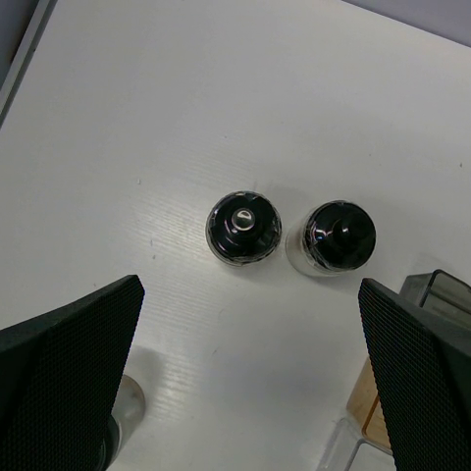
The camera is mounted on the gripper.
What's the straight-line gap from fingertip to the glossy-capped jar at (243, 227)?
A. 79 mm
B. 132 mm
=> B. 132 mm
